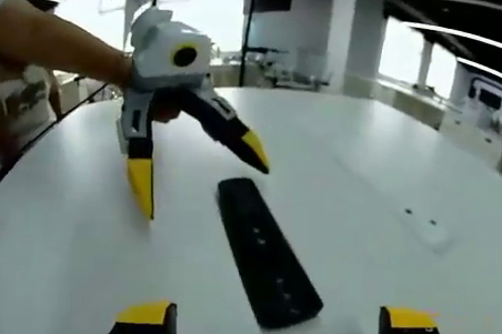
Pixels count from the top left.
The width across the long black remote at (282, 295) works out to 4.0 centimeters.
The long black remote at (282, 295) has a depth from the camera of 13.9 centimeters.
